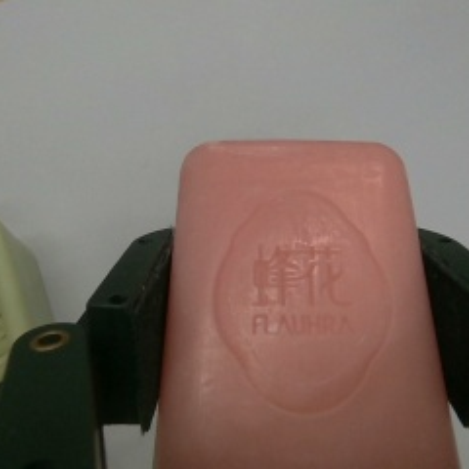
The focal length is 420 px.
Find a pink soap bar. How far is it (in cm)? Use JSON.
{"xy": [305, 385], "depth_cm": 6.5}
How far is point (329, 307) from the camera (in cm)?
6.9
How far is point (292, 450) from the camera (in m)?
0.063
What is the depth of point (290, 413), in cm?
6.4
